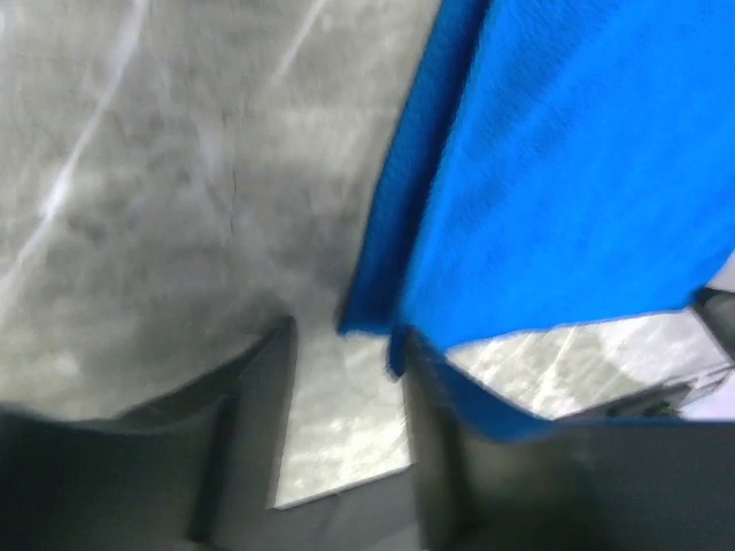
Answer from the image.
The depth of the spot at x=203, y=513 is 6.5 cm.
The depth of the spot at x=470, y=528 is 5.4 cm.
The depth of the spot at x=451, y=20 is 11.8 cm.
